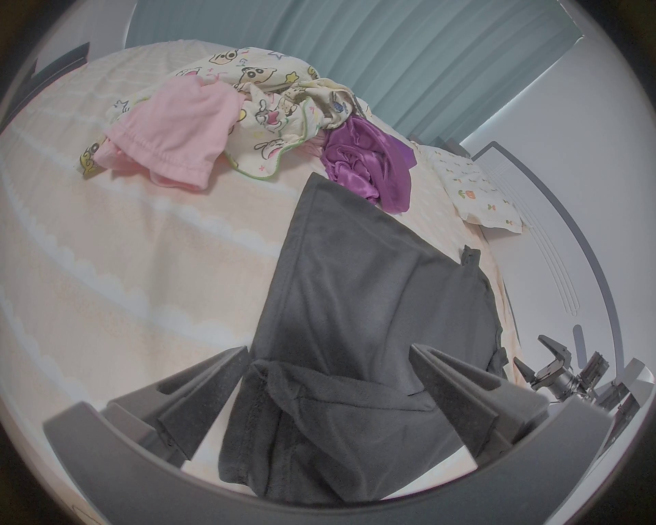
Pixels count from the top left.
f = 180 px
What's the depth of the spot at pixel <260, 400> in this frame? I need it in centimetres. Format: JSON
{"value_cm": 8.8}
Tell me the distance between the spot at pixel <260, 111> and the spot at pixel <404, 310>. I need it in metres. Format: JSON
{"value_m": 0.264}
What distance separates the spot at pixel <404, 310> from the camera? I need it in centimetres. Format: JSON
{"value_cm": 18.9}
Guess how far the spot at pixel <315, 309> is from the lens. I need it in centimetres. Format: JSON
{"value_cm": 13.7}
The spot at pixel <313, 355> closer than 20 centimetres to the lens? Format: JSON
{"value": true}
